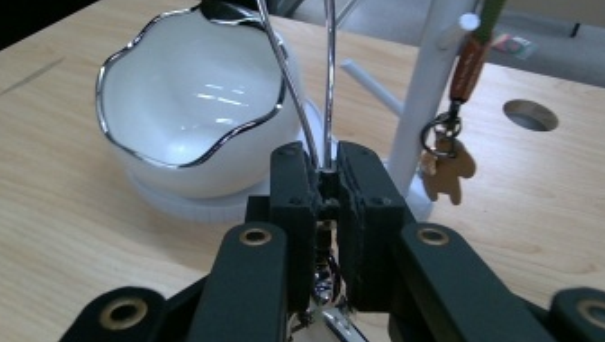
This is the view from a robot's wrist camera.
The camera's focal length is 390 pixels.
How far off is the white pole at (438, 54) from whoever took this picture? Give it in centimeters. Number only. 20.1
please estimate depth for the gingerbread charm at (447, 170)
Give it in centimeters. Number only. 24.6
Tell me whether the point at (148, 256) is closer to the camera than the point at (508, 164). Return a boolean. True
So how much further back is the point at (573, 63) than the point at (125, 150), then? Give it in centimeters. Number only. 153.5
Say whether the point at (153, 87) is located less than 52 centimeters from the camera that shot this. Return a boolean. True
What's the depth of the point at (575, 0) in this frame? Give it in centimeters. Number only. 123.5
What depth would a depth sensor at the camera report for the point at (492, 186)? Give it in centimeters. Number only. 31.2
